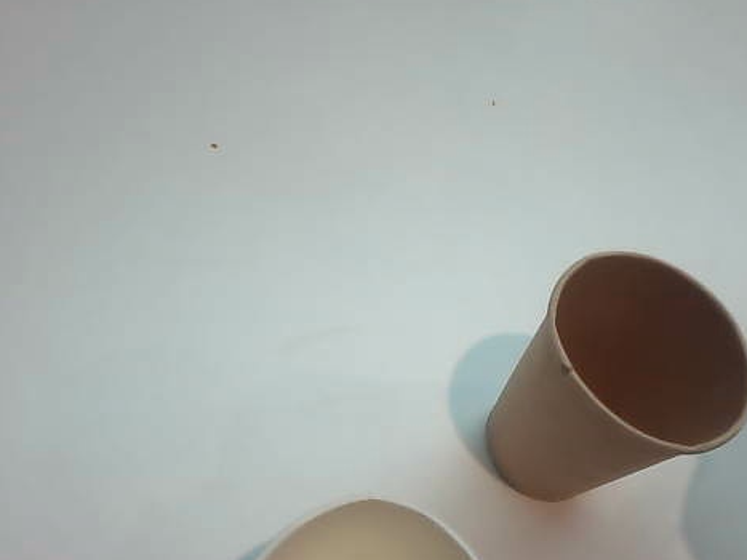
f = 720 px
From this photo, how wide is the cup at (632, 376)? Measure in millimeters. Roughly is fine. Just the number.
94
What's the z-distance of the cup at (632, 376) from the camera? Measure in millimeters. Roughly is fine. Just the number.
298
